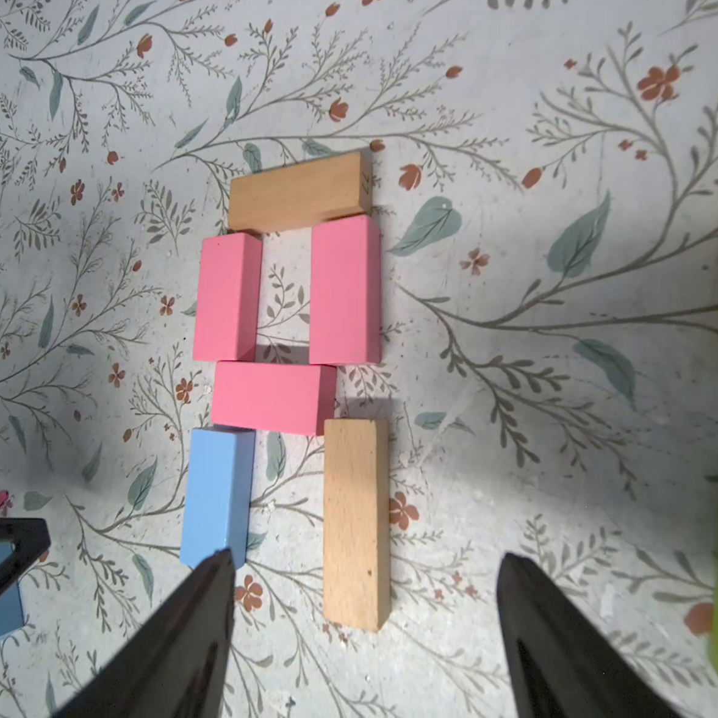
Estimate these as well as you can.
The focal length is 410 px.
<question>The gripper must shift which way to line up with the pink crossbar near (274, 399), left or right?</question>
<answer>left</answer>
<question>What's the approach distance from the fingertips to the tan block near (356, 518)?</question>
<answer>approx. 5.7 centimeters</answer>
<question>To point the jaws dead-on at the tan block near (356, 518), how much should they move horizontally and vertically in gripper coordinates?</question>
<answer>left: 0.7 centimeters / down: 4.4 centimeters</answer>
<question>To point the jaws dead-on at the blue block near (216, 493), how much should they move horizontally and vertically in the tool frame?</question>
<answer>left: 7.5 centimeters / down: 5.8 centimeters</answer>
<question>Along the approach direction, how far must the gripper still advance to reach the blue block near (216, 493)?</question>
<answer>approx. 8.2 centimeters</answer>
